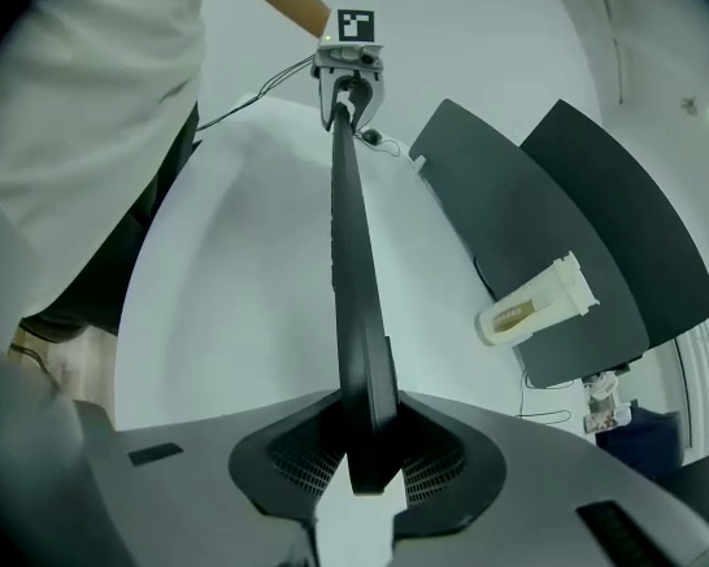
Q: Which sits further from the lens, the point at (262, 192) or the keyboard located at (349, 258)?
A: The point at (262, 192).
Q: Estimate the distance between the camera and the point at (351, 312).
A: Approx. 0.105 metres.
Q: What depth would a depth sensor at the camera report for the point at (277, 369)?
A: Approx. 0.171 metres.
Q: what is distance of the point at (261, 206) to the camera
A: Approx. 0.267 metres.
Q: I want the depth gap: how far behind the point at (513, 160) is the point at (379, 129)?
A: Approx. 0.918 metres.
